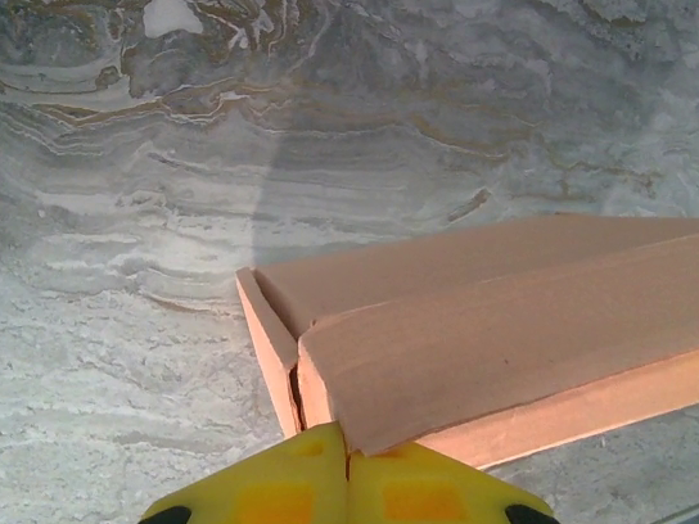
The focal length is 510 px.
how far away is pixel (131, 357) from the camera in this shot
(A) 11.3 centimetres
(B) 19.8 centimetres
B
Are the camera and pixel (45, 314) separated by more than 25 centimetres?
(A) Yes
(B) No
B
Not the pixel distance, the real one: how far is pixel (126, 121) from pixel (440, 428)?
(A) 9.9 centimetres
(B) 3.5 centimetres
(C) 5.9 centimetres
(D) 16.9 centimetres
D
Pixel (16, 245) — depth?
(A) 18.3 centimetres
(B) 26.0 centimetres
A
